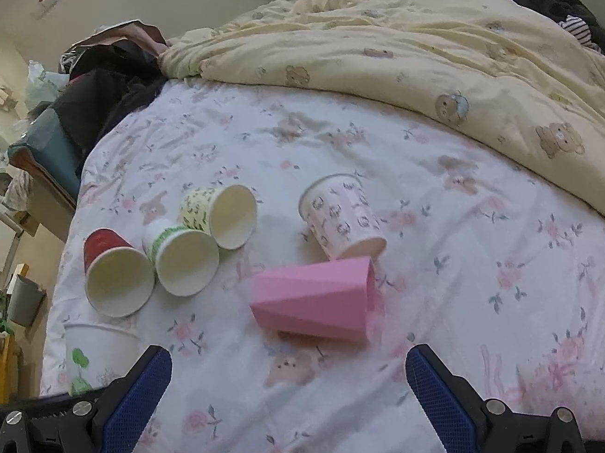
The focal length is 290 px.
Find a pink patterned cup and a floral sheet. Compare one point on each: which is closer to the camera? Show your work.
Pink patterned cup: at (334, 208), depth ≈ 24.1 cm
Floral sheet: at (305, 448), depth ≈ 18.1 cm
Depths: 18.1 < 24.1
Answer: floral sheet
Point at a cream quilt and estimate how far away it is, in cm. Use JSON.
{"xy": [450, 51], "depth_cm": 34.2}
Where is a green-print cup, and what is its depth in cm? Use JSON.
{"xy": [184, 256], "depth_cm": 27.8}
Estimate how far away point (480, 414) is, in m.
0.061
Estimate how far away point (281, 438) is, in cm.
19.7
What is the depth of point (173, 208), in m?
0.393
